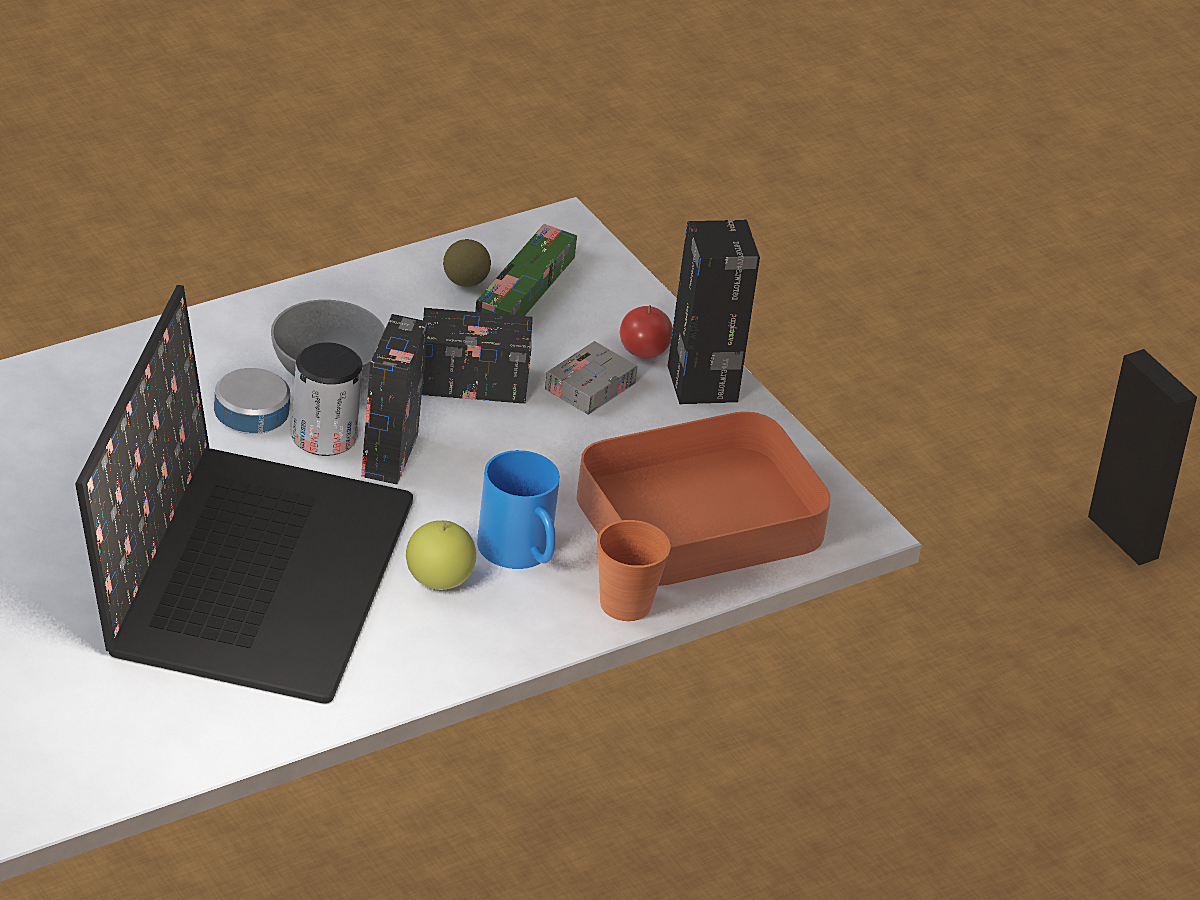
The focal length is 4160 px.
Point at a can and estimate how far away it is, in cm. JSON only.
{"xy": [252, 400], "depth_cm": 468.4}
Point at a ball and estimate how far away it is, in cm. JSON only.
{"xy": [467, 263], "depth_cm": 491.1}
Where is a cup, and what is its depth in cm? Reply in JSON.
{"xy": [630, 567], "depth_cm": 444.2}
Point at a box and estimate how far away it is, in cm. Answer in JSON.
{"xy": [591, 377], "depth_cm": 479.2}
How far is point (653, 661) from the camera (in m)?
5.815
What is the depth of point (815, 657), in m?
5.855
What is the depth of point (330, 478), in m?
4.626
